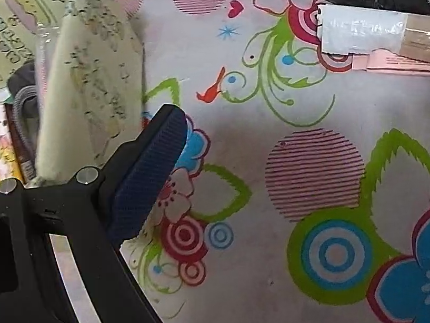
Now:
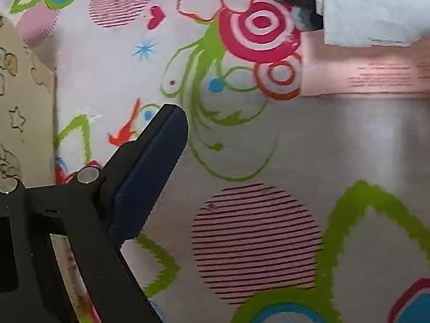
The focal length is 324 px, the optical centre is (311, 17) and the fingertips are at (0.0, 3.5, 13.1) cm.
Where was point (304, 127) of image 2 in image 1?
[354, 91]
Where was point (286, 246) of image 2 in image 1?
[337, 175]
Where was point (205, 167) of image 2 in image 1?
[278, 117]
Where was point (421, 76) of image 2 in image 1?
out of view
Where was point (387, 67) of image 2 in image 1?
[415, 53]
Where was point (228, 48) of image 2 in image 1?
[296, 34]
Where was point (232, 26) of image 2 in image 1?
[299, 19]
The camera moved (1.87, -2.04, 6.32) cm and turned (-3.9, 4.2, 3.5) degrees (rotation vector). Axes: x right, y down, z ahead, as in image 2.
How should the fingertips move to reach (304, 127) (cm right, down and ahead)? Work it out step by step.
Match in image 1: (354, 91)
Lens distortion: small
Corrected for the turn = (354, 91) rotated by (3.9, -4.2, -3.5) degrees = (333, 66)
Disparity in y = 66 - 127 = -61 px
Pixels from centre = 66 - 17 = 49 px
Depth = (focal length × move down - pixels from centre × move ahead) / disparity = (324 × (-2.04) - 49 × 6.32) / (-61) = (-660.96 - 309.68) / (-61) = -970.64 / (-61) = 15.9 cm
Right of the camera ≈ -0.4 cm
Down from the camera ≈ 5.6 cm
From the fingertips = (right, down, depth) - fingertips = (-0.4, 5.6, 15.9) - (0.0, 3.5, 13.1) = (-0.4, 2.1, 2.8) cm
Between the fingers? no
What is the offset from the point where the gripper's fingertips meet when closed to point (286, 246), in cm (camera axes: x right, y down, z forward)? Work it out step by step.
Match in image 1: (337, 175)
Lens distortion: too large to triangulate
Estimated depth ≈ 11.3 cm
Right of the camera ≈ -1.1 cm
Down from the camera ≈ 9.8 cm
From the fingertips = (right, down, depth) - fingertips = (-1.1, 9.8, 11.3) - (0.0, 3.5, 13.1) = (-1.1, 6.3, -1.8) cm
Between the fingers? no
